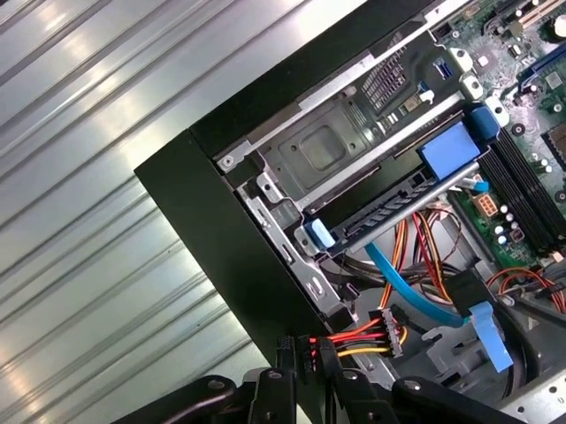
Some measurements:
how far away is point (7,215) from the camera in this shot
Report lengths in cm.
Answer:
36 cm
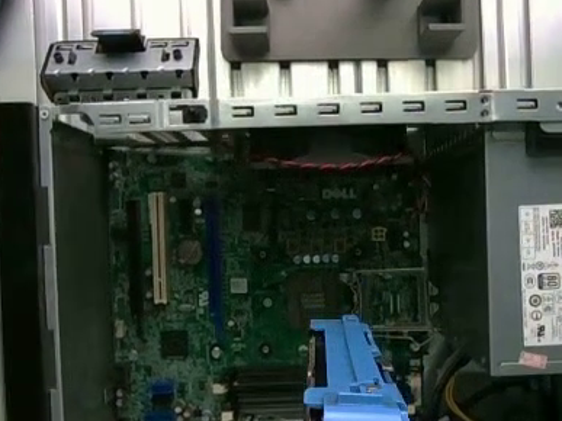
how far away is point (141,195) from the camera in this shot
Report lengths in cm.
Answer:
45 cm
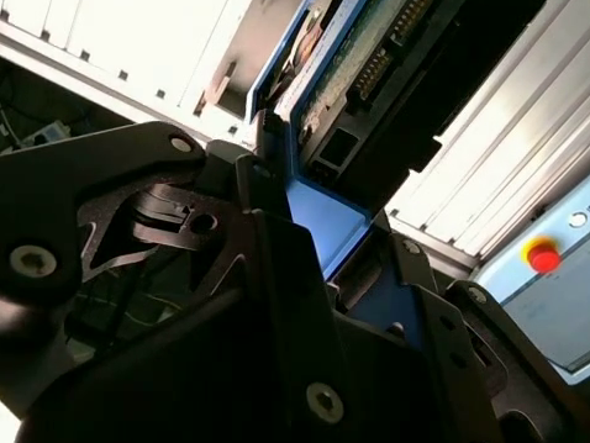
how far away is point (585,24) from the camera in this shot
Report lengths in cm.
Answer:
44 cm
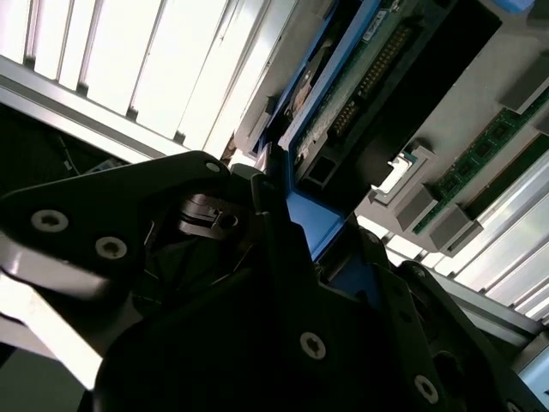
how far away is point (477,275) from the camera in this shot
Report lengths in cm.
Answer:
32 cm
